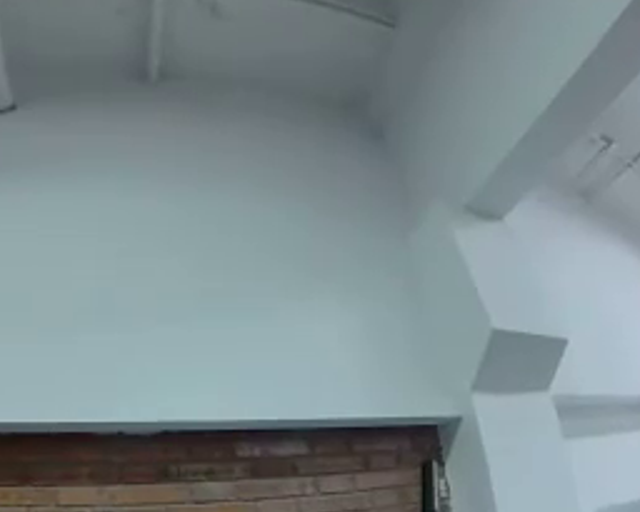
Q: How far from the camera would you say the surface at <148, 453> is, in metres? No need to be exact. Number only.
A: 0.82
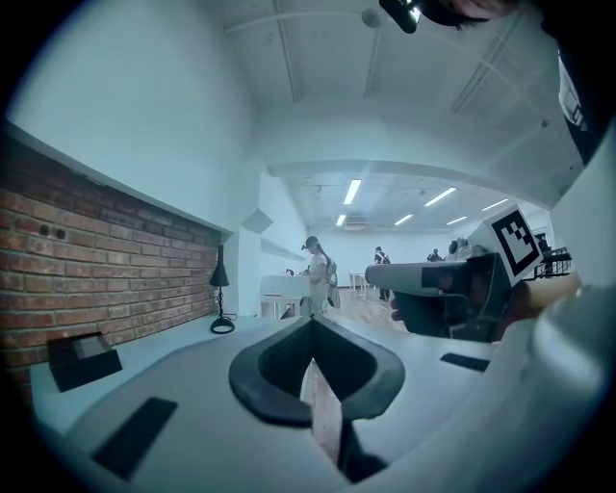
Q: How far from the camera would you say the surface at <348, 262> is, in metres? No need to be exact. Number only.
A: 4.81
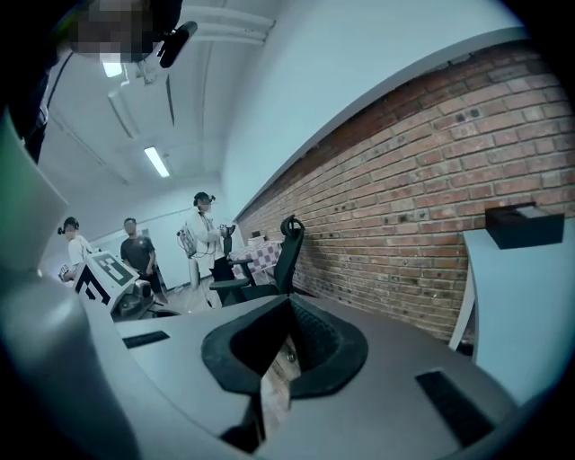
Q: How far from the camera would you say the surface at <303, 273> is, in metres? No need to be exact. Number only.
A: 1.50
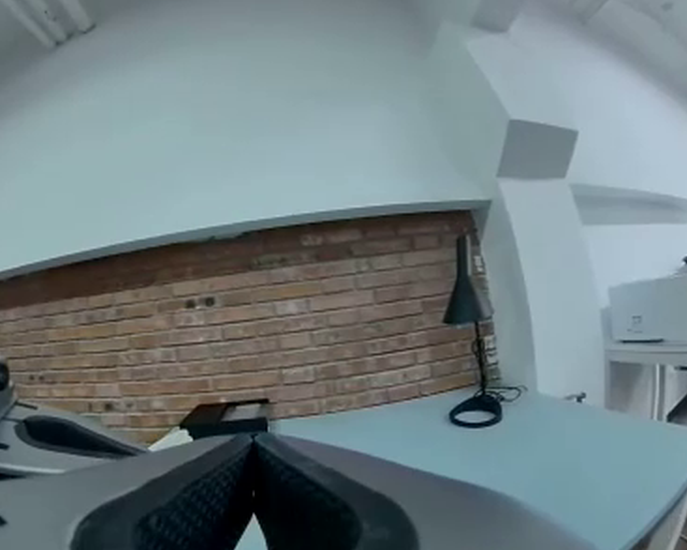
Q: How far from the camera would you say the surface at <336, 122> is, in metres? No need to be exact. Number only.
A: 0.99
